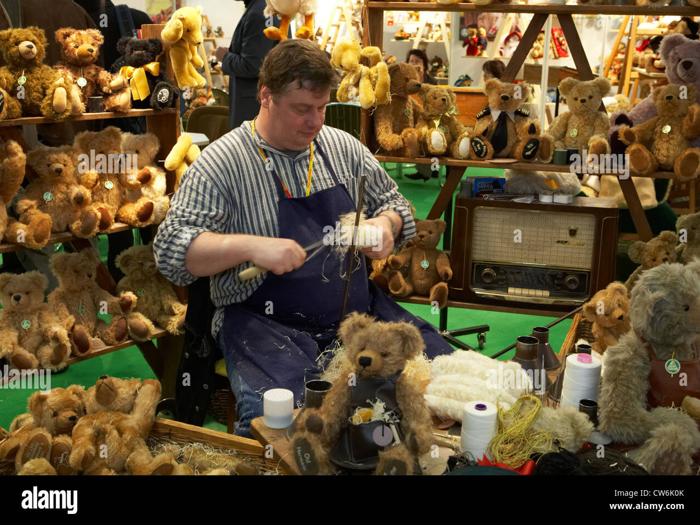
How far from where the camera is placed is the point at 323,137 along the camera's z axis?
236 cm

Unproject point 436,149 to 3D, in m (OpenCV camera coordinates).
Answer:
(0.38, -0.50, 3.12)

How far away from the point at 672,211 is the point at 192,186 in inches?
123

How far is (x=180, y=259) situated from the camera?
2.03 meters

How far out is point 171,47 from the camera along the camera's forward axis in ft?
9.30

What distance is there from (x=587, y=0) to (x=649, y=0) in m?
0.24

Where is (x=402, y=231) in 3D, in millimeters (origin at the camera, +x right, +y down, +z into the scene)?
(177, -106, 2392)

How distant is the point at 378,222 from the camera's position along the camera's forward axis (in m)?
2.22

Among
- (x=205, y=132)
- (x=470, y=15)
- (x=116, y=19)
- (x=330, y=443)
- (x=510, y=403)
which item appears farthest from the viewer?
(x=470, y=15)

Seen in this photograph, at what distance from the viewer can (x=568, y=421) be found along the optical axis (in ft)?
5.14

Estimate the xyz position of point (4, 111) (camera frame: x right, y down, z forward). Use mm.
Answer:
(-1158, -506, 2387)

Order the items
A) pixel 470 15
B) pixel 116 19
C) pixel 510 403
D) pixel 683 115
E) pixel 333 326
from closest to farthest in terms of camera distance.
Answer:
1. pixel 510 403
2. pixel 333 326
3. pixel 683 115
4. pixel 116 19
5. pixel 470 15

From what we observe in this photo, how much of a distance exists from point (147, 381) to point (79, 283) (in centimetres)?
96

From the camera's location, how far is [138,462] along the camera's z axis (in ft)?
5.81

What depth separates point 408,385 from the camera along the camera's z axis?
1.43 m

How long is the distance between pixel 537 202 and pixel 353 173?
1009mm

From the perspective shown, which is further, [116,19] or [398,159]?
[116,19]

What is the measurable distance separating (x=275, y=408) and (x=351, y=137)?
3.89 ft

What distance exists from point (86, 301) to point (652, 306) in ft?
7.07

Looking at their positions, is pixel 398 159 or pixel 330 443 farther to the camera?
pixel 398 159

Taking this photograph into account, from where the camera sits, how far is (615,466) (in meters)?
1.42

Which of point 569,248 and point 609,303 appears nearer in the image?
point 609,303

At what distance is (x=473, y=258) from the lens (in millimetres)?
3142
